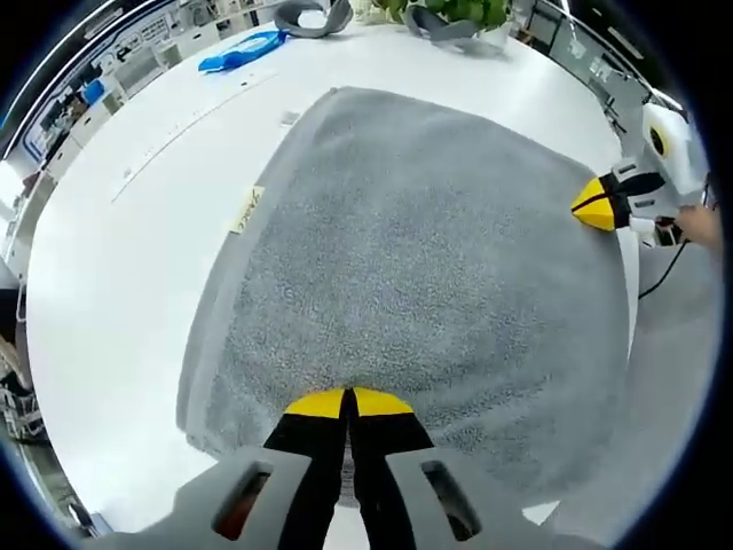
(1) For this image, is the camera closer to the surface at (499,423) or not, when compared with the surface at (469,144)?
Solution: yes
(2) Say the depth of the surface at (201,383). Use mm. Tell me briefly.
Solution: The depth of the surface at (201,383) is 117 millimeters.
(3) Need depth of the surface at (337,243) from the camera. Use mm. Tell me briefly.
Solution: Along the camera's viewing axis, the surface at (337,243) is 145 millimeters out.
